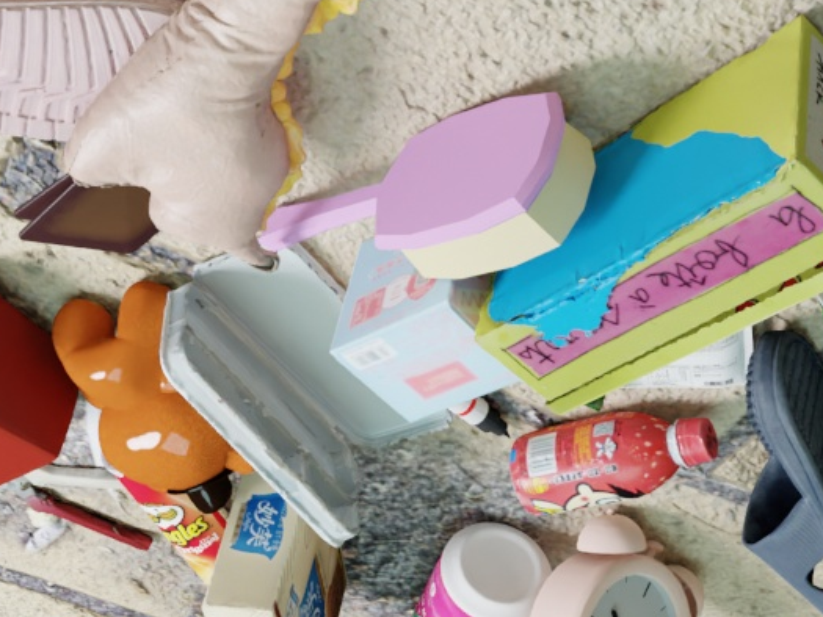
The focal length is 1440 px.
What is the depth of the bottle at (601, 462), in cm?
97.9
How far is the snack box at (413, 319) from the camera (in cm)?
86.4
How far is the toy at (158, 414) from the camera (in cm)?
99.3
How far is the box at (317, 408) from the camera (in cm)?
95.3
